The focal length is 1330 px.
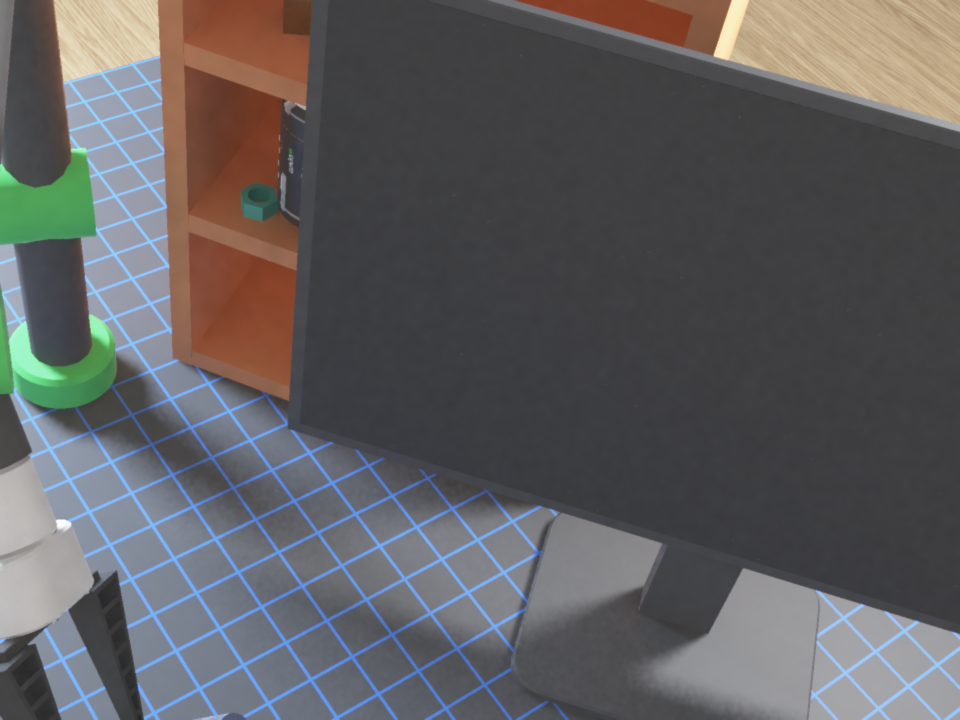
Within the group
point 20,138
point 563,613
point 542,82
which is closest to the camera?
point 542,82

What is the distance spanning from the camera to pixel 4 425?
681 mm

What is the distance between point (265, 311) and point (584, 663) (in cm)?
41.0

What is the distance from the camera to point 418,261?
796mm

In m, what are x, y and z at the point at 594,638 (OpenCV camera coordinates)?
(0.085, 0.207, 0.990)

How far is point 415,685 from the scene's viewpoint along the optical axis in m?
0.955

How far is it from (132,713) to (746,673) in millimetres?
459

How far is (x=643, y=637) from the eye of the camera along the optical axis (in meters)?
0.996

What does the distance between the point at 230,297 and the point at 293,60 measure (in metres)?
0.318

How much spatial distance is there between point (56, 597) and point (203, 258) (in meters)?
0.419

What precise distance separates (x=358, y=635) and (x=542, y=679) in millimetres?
138

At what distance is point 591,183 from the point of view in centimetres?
72.1

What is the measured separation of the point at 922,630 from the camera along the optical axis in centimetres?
104.9

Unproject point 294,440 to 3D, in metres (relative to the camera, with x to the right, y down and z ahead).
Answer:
(-0.151, 0.065, 1.084)

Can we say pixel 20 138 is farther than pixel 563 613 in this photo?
No

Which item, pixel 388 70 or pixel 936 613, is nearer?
pixel 388 70

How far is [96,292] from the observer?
1159 mm

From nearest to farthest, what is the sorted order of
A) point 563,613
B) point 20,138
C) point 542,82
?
point 542,82, point 20,138, point 563,613

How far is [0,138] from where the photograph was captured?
2.371 ft

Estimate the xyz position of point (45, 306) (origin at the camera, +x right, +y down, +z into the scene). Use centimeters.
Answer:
(-32.7, -4.0, 100.4)

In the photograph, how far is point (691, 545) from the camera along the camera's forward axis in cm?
92.1

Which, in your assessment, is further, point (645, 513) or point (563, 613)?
point (563, 613)

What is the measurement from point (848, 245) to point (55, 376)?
0.634 m
